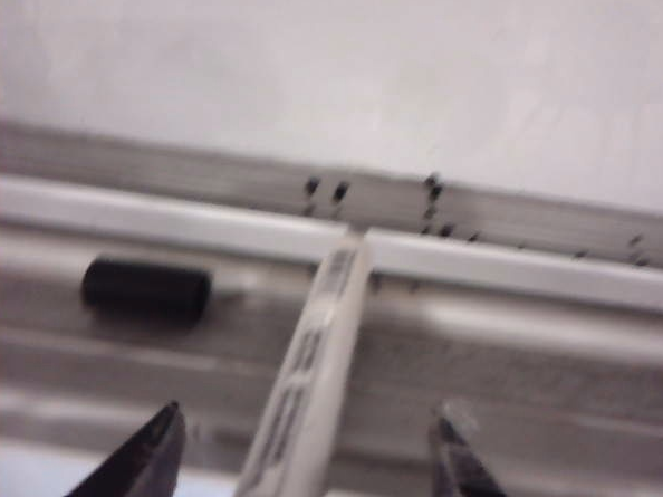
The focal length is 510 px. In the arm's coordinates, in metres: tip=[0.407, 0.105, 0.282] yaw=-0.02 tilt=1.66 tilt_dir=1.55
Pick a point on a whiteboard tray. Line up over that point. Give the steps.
Whiteboard tray: at (569, 331)
Going straight down, the gripper lands at: (304, 425)
Offset right in the image ≈ 0.075 m
Offset up in the image ≈ 0.059 m
Image right, in the arm's axes = (cos(yaw), sin(yaw)) = (cos(-0.02), sin(-0.02)) = (1.000, -0.020)
Image up, in the arm's axes = (-sin(yaw), cos(yaw)) = (0.020, 1.000)
Move = offset right × image right + offset up × image up = 0.075 × (1.000, -0.020) + 0.059 × (0.020, 1.000) = (0.076, 0.057) m
New position = tip + move = (0.407, 0.105) + (0.076, 0.057) = (0.483, 0.162) m
Length of the move = √(0.076² + 0.057²) = 0.095 m
Already lined up (within 0.02 m)? 0.095 ≥ 0.02, so no
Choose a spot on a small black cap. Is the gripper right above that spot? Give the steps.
Small black cap: at (146, 287)
Going straight down, the gripper lands at: (304, 425)
Offset right in the image ≈ -0.051 m
Offset up in the image ≈ 0.051 m
Image right, in the arm's axes = (cos(yaw), sin(yaw)) = (cos(-0.02), sin(-0.02)) = (1.000, -0.020)
Image up, in the arm's axes = (-sin(yaw), cos(yaw)) = (0.020, 1.000)
Move = offset right × image right + offset up × image up = -0.051 × (1.000, -0.020) + 0.051 × (0.020, 1.000) = (-0.050, 0.052) m
New position = tip + move = (0.407, 0.105) + (-0.050, 0.052) = (0.357, 0.157) m
Length of the move = √((-0.050)² + 0.052²) = 0.072 m
Lined up (within 0.02 m)? 0.072 ≥ 0.02, so no
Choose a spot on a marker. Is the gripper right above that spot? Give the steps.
Marker: at (314, 375)
Going straight down, the gripper lands at: (304, 425)
Offset right in the image ≈ 0.001 m
Offset up in the image ≈ 0.012 m
Image right, in the arm's axes = (cos(yaw), sin(yaw)) = (cos(-0.02), sin(-0.02)) = (1.000, -0.020)
Image up, in the arm's axes = (-sin(yaw), cos(yaw)) = (0.020, 1.000)
Move = offset right × image right + offset up × image up = 0.001 × (1.000, -0.020) + 0.012 × (0.020, 1.000) = (0.001, 0.012) m
New position = tip + move = (0.407, 0.105) + (0.001, 0.012) = (0.408, 0.117) m
Length of the move = √(0.001² + 0.012²) = 0.012 m
Lined up (within 0.02 m)? 0.012 < 0.02, so yes
